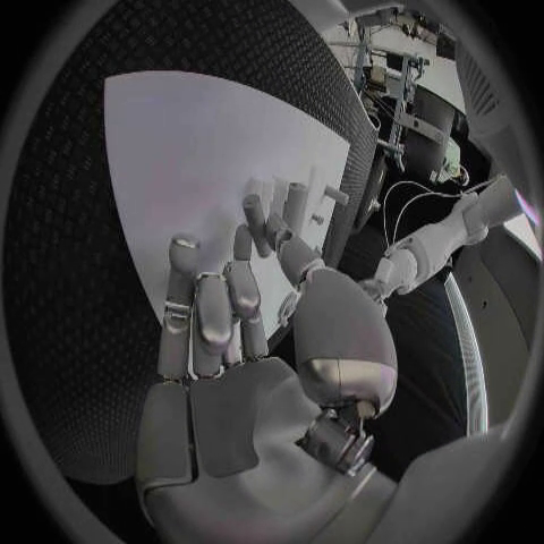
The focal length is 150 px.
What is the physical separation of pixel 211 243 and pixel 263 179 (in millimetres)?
73

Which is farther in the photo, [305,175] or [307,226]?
[307,226]

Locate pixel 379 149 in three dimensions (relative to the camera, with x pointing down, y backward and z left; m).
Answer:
(-0.801, -0.888, -0.905)

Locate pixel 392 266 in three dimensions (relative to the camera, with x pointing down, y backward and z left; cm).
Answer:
(-0.9, -31.3, -32.0)

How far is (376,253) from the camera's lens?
1658 millimetres

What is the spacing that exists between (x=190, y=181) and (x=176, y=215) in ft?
0.074

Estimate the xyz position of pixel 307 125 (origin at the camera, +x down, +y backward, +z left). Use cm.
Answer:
(-14.6, -15.2, -4.9)

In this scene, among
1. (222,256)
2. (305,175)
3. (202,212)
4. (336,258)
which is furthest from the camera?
(336,258)

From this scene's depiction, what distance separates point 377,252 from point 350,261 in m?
0.602

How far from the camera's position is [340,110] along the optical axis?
19.2 cm

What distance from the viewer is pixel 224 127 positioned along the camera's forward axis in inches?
3.63

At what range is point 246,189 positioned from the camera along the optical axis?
0.135 m

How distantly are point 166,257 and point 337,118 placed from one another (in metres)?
0.300

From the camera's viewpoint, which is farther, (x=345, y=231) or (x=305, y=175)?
(x=345, y=231)

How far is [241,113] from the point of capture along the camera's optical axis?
0.095 meters

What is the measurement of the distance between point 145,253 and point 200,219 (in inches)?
1.88

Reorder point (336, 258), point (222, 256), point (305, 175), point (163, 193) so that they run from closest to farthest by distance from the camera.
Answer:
point (163, 193), point (222, 256), point (305, 175), point (336, 258)

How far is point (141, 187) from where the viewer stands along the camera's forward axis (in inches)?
2.73

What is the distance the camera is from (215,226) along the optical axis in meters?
0.128

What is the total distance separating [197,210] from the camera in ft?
0.355

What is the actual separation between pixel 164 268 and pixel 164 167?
62mm

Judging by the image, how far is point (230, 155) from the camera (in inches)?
4.23

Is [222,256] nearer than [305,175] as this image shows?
Yes
